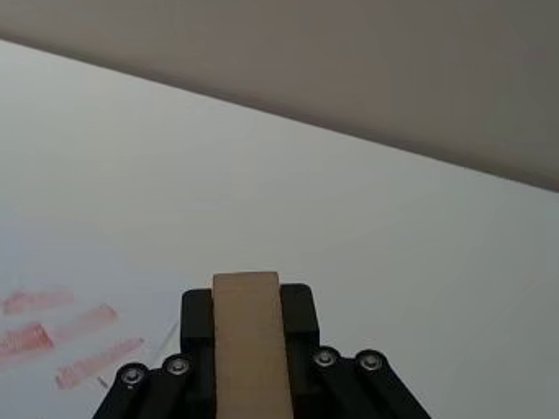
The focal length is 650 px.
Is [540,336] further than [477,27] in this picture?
No

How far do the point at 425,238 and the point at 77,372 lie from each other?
0.196m

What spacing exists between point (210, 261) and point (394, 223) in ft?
0.353

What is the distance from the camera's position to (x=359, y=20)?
402 mm

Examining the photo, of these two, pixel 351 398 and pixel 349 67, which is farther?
pixel 349 67

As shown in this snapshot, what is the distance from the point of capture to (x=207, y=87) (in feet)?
1.533

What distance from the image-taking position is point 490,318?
0.337 metres

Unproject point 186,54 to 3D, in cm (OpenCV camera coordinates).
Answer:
(-6.8, -11.2, 45.6)

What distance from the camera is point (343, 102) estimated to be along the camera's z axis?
1.443ft

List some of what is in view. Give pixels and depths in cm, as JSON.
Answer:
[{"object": "stamp", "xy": [248, 352], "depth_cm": 15.1}]

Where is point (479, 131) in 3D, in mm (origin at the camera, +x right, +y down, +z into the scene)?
(129, -51, 424)

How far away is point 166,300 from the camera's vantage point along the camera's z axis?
12.76 inches

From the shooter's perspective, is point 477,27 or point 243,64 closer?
point 477,27

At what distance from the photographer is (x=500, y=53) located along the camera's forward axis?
0.388m

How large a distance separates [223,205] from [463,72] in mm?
171

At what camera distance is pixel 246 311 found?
0.514ft

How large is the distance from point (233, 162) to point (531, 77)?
18.7cm

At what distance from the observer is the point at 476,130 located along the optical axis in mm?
423
